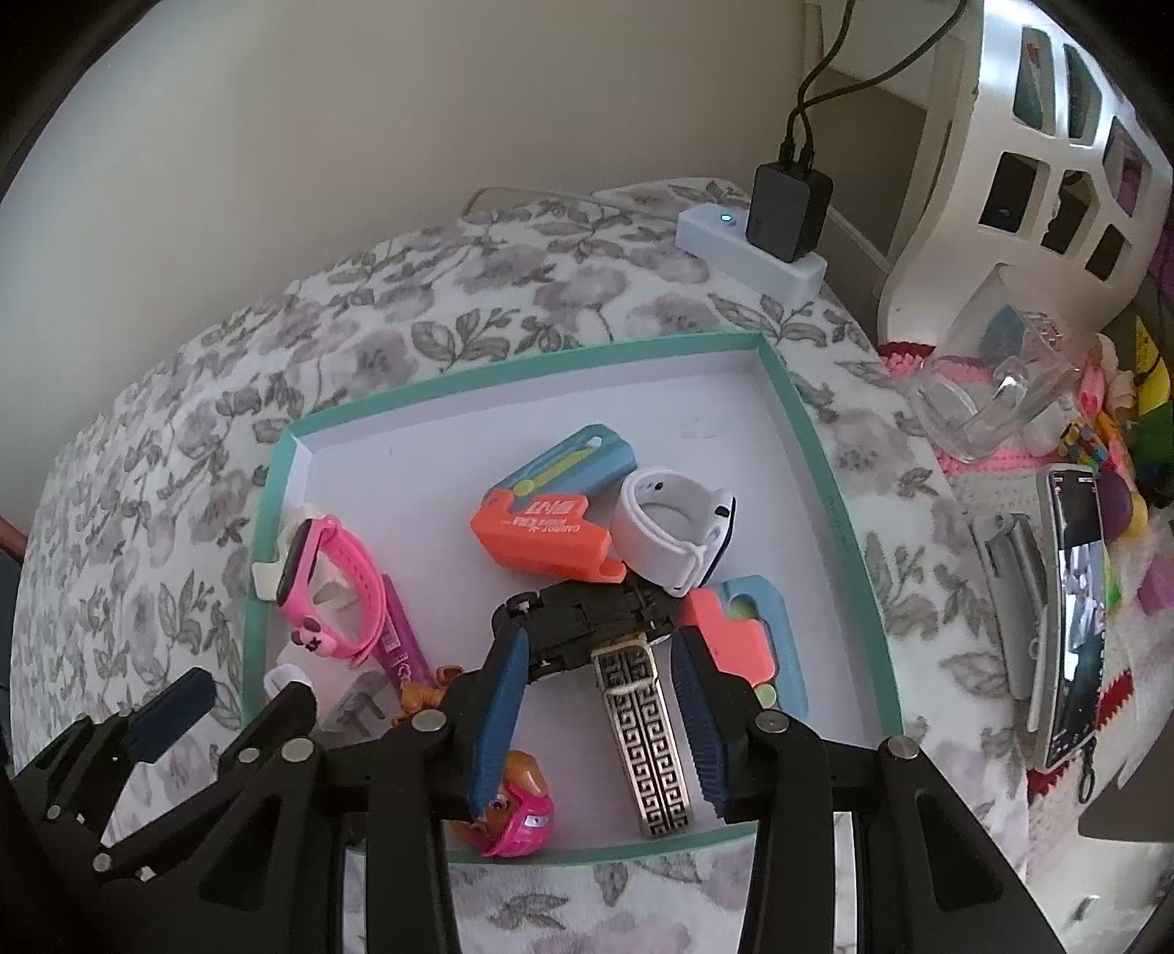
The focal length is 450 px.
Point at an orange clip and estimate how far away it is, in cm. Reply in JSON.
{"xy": [548, 538], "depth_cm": 17.0}
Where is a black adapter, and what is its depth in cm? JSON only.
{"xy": [789, 200], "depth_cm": 21.5}
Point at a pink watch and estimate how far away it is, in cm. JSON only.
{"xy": [320, 534], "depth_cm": 17.1}
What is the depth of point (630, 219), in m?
0.340
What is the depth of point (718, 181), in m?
0.368
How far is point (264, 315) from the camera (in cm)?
35.5
